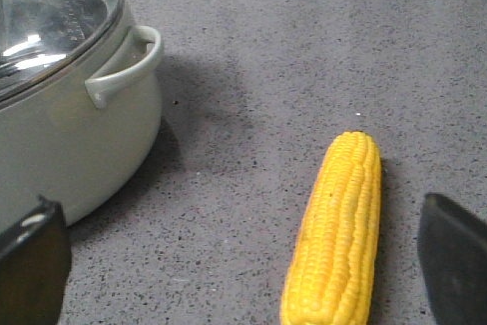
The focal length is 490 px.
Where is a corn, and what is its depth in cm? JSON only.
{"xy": [326, 298], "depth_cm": 25.9}
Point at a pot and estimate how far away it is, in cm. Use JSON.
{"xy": [40, 96], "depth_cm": 30.9}
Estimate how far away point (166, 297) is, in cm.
32.7
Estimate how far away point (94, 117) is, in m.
0.34
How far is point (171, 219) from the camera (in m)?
0.38
